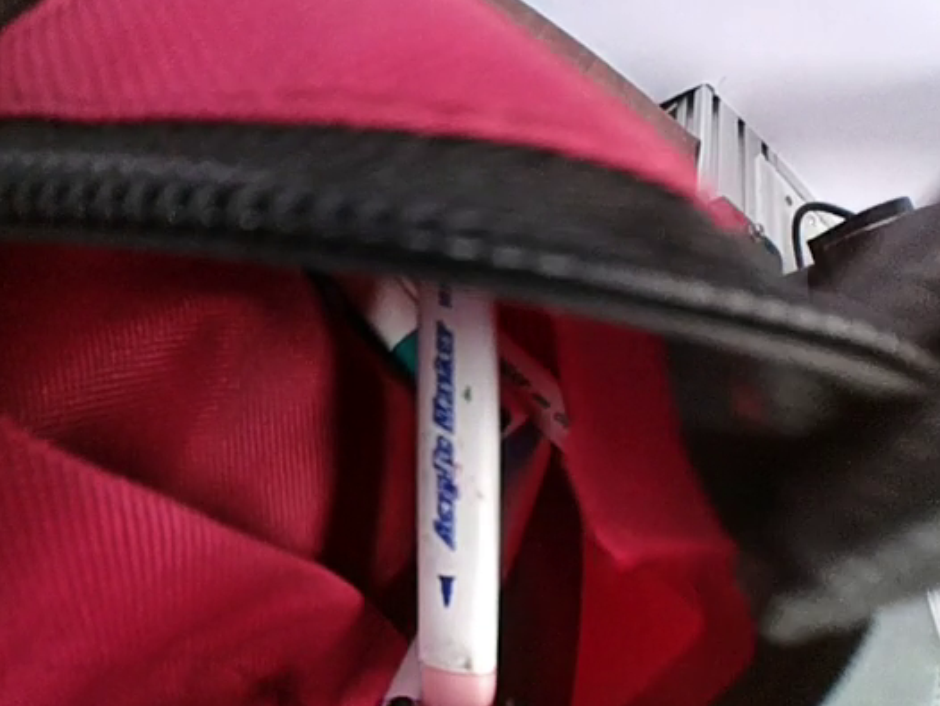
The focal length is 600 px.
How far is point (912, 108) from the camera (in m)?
0.32
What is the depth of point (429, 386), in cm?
8.5
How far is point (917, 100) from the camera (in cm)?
31.7
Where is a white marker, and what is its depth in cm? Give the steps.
Position in the image: (458, 378)
Endpoints: (419, 554), (499, 555)
Apparent span = √((499 - 419)² + (555 - 554)²) = 80 px
Real span ≈ 1.2 cm
Distance from the camera = focal length × real span / apparent span = 600 × 1.2 / 80 = 9.0 cm
